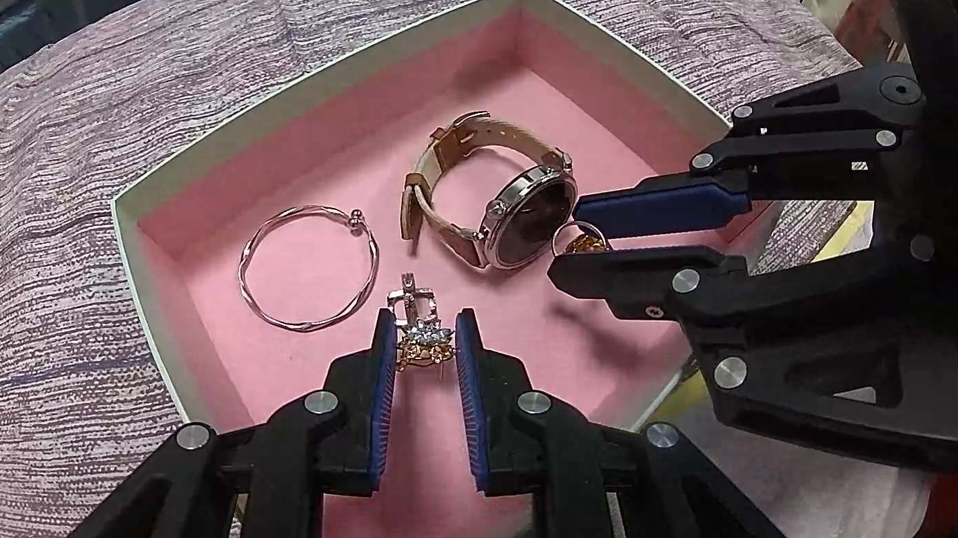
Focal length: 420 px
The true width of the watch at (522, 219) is 59mm.
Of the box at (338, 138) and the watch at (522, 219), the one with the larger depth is the box.
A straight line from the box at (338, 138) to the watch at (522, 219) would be 82mm long.
